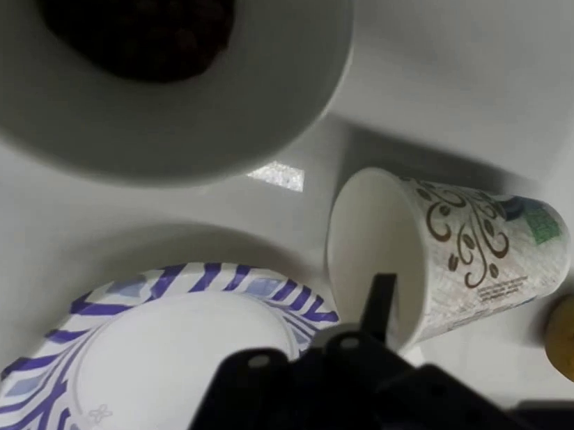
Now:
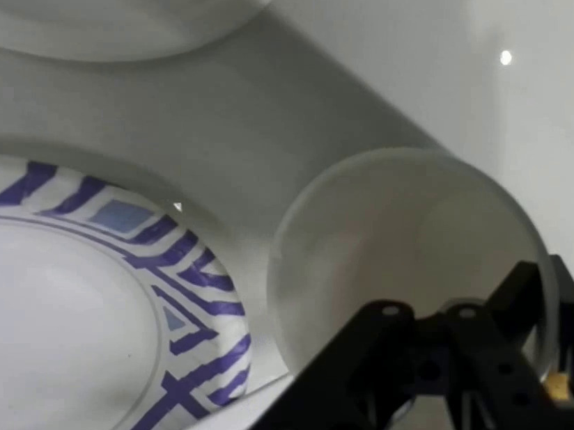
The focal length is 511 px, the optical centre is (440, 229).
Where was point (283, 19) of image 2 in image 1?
[347, 111]
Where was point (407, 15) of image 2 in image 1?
[445, 78]
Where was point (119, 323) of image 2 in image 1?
[267, 341]
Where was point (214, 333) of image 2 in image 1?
hidden
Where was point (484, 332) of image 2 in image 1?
on the gripper
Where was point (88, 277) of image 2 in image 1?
[244, 316]
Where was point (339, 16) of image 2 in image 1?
[390, 95]
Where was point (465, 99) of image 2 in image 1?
[503, 129]
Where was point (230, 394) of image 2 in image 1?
hidden
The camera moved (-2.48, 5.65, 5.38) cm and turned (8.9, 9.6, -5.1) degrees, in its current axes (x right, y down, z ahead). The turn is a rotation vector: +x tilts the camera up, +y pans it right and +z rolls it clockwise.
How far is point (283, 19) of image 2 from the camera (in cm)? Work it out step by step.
Match in image 1: (347, 111)
Lens distortion: small
Without the rotation = (347, 111) rotated by (-8.9, -9.6, 5.1) degrees = (266, 177)
Parallax in y = 177 - 19 = 158 px
Pixels from centre = 177 - 229 = -52 px
Depth = (focal length · move down - pixels from centre · move ahead) / parallax = (511 · 5.65 - (-52) · 5.38) / 158 = (2887.15 - (-279.76)) / 158 = 3166.91 / 158 = 20.0 cm
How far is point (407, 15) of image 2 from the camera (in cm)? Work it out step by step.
Match in image 1: (445, 78)
Lens distortion: small
Without the rotation = (445, 78) rotated by (-8.9, -9.6, 5.1) degrees = (370, 157)
Parallax in y = 157 - 15 = 142 px
Pixels from centre = 157 - 229 = -72 px
Depth = (focal length · move down - pixels from centre · move ahead) / parallax = (511 · 5.65 - (-72) · 5.38) / 142 = (2887.15 - (-387.36)) / 142 = 3274.51 / 142 = 23.1 cm
